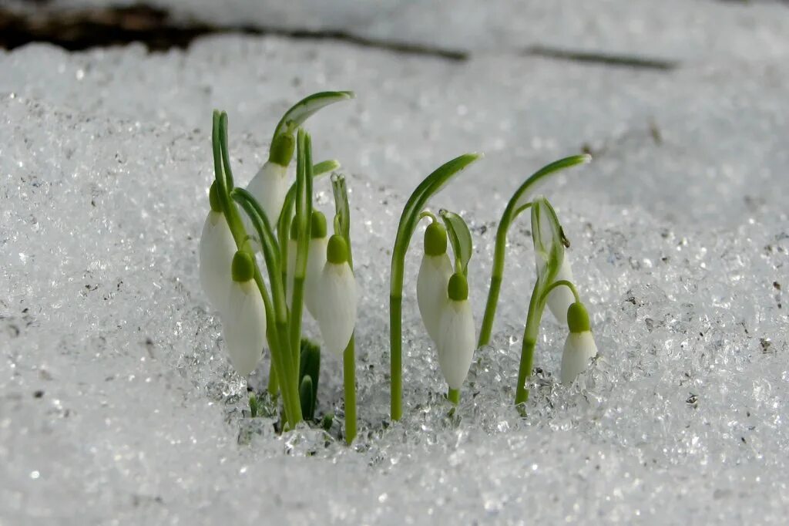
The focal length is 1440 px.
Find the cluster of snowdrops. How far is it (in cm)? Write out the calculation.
Pixel: (329, 271)
Edges: (199, 247), (585, 309)
Size in pixels = sqrt((585 - 199)**2 + (309 - 247)**2) = 391 px
Physical size ~ 7.1 cm
Distance = focal length * physical size / size in pixels = 1440 * 7.1 / 391 = 26.1 cm
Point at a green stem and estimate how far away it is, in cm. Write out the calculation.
Pixel: (398, 267)
Edges: (391, 416), (441, 165)
Size in pixels = sqrt((441 - 391)**2 + (416 - 165)**2) = 256 px
Physical size ~ 4.6 cm
Distance = focal length * physical size / size in pixels = 1440 * 4.6 / 256 = 25.9 cm
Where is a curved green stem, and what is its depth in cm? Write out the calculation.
Pixel: (350, 349)
Edges: (340, 176), (350, 441)
Size in pixels = sqrt((350 - 340)**2 + (441 - 176)**2) = 265 px
Physical size ~ 5.0 cm
Distance = focal length * physical size / size in pixels = 1440 * 5.0 / 265 = 27.2 cm
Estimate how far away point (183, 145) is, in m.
0.331
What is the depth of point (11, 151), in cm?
31.1
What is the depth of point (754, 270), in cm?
32.1
